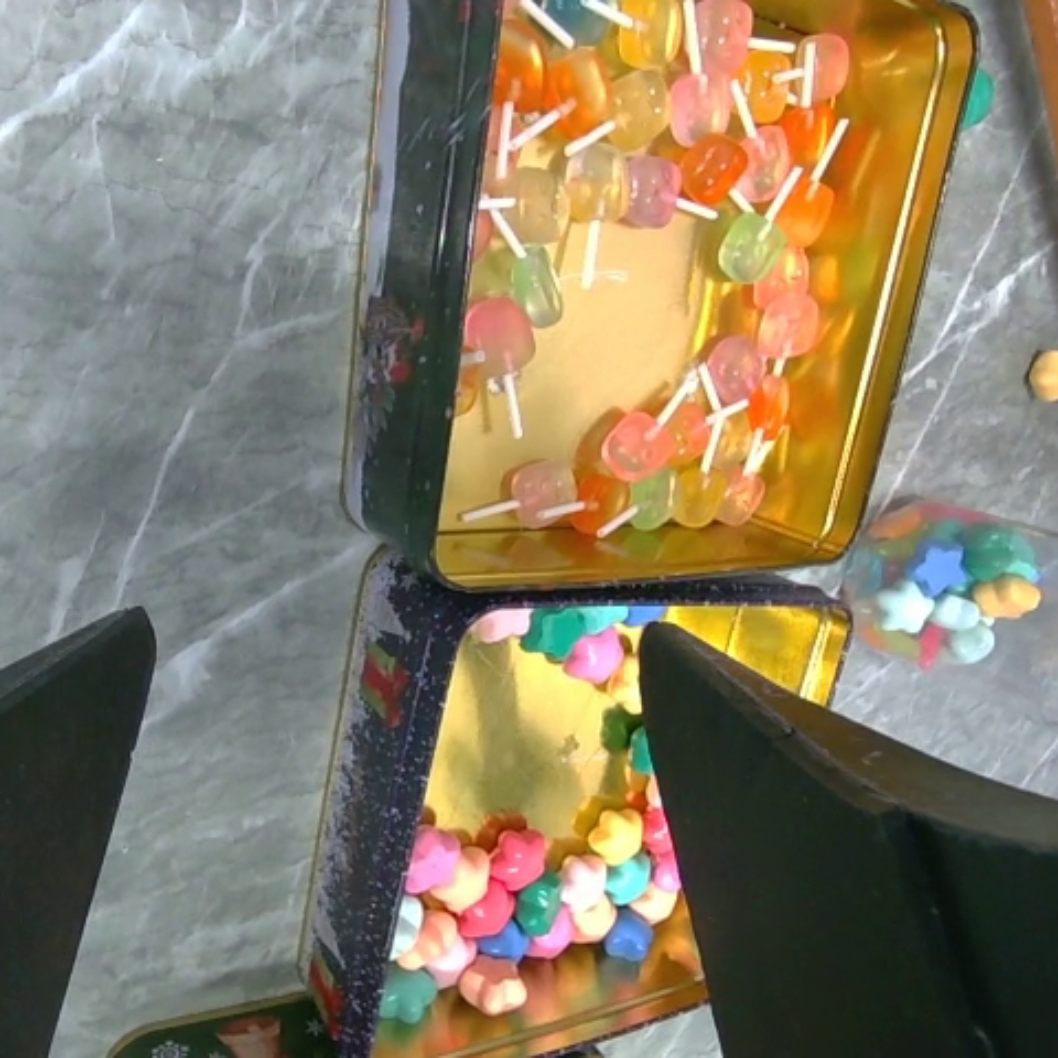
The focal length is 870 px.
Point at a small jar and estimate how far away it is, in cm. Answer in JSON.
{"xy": [955, 589], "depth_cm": 34.9}
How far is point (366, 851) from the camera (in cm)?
25.7
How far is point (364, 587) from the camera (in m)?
0.267
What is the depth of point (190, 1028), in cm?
28.2
